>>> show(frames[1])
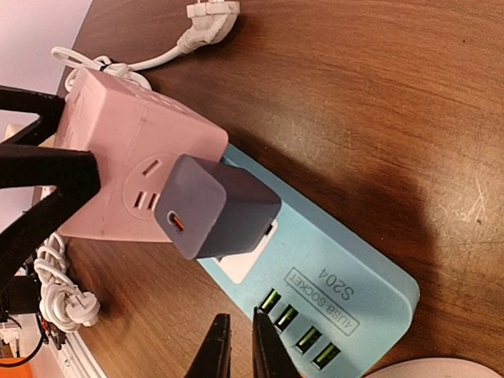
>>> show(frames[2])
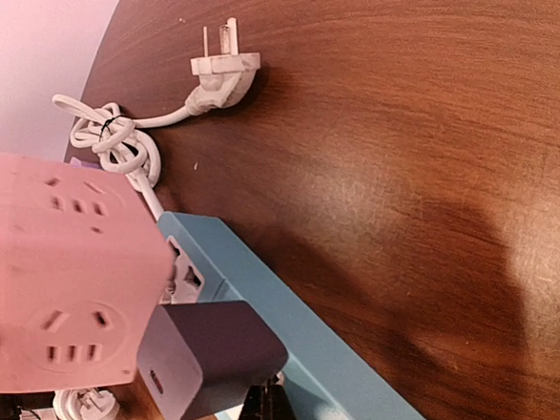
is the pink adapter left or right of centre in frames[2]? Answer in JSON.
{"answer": "left"}
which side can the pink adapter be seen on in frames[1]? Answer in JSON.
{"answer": "left"}
